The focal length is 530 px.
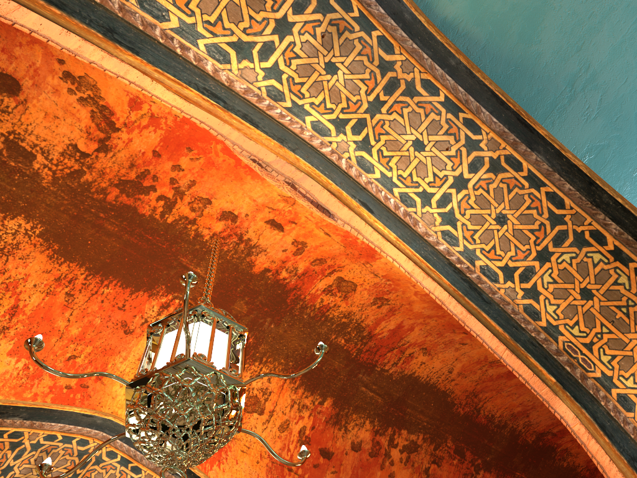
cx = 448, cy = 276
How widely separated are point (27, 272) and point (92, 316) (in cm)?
47

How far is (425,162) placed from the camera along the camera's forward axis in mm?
3254

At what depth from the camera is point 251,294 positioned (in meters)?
4.32

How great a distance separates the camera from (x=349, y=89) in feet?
10.0

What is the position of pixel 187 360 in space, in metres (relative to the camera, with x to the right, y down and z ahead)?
(-1.05, 0.34, 2.17)

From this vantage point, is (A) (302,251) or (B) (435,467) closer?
(A) (302,251)

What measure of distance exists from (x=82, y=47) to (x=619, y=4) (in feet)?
9.78

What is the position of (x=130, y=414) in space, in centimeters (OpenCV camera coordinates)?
(-130, 57, 220)

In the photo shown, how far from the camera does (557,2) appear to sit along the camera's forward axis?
129 inches

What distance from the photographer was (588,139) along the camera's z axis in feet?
12.3

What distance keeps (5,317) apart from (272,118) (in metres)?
2.15

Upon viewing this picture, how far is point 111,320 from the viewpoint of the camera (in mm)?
3746

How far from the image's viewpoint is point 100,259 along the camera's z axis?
12.3ft

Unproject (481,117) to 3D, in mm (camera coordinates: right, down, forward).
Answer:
(198, -961, 3203)

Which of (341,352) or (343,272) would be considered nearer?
(343,272)

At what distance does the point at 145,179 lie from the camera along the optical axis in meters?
3.72

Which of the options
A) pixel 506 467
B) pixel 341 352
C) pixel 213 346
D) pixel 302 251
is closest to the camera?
pixel 213 346

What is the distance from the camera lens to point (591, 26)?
3.41 meters

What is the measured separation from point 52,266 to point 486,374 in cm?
375

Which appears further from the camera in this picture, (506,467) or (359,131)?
(506,467)

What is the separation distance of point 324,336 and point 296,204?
4.63 ft

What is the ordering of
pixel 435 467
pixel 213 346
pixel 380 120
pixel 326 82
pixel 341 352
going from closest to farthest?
pixel 213 346
pixel 326 82
pixel 380 120
pixel 341 352
pixel 435 467

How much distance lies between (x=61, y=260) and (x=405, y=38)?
2743mm
